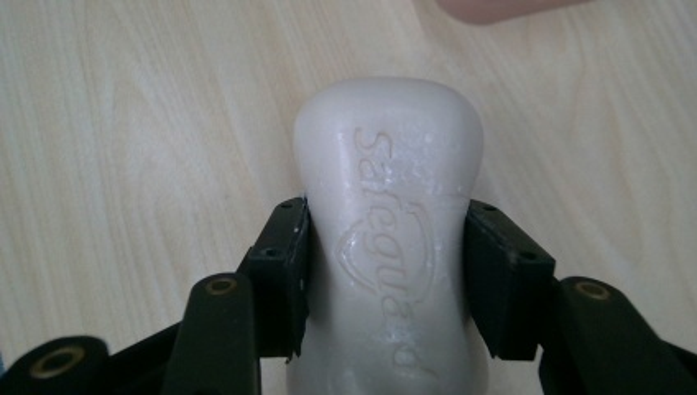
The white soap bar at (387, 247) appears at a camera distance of 7.0 centimetres.
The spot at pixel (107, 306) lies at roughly 13.5 centimetres from the camera.
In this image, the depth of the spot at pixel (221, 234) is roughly 14.0 centimetres.
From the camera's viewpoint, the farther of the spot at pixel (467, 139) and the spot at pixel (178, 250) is the spot at pixel (178, 250).
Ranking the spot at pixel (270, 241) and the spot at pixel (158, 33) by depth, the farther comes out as the spot at pixel (158, 33).
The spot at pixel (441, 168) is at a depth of 7.3 centimetres.
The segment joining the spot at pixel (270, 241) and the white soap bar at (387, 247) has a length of 2.3 centimetres.
